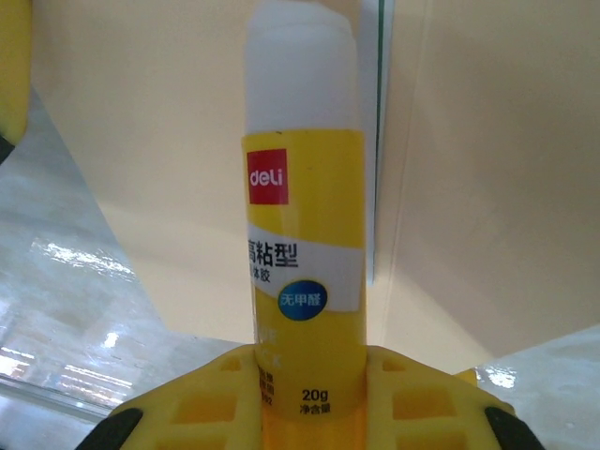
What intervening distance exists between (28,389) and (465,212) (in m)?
0.443

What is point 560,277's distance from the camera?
0.113 m

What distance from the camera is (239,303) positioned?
162 mm

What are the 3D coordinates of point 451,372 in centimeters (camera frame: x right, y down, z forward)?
(6.8, 6.4, 16.4)

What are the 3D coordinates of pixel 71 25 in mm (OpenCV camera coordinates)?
(-58, -51, 92)

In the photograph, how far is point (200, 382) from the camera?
72mm

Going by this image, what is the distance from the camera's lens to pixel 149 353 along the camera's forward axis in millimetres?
231

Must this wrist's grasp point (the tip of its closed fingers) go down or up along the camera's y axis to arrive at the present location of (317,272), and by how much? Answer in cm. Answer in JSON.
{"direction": "up", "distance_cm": 2.7}

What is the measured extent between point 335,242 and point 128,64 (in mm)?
73

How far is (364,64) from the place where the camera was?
0.083 meters

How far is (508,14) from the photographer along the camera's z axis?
0.071m

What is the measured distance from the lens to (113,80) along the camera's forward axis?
10.0 centimetres

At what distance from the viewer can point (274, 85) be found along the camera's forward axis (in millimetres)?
67

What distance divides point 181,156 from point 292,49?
0.195 feet

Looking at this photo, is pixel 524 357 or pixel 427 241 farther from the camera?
pixel 524 357

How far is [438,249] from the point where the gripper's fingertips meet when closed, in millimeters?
57

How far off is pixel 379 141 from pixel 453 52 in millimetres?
26

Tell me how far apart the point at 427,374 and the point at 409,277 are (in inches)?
2.28

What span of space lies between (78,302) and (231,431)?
0.602 ft

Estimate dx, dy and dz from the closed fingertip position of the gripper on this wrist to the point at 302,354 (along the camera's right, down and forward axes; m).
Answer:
(0.000, -0.010, -0.020)

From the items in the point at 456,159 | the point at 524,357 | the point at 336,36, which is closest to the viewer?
the point at 336,36

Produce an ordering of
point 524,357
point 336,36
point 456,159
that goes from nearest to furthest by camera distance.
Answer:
point 336,36 < point 456,159 < point 524,357

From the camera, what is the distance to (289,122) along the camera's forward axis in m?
0.067

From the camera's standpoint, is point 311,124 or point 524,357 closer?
point 311,124

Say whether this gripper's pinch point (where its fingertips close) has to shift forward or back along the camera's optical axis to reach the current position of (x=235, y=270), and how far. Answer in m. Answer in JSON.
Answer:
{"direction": "forward", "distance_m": 0.053}

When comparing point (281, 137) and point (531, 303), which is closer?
point (281, 137)

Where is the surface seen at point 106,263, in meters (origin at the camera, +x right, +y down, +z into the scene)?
(-0.089, 0.016, 0.168)
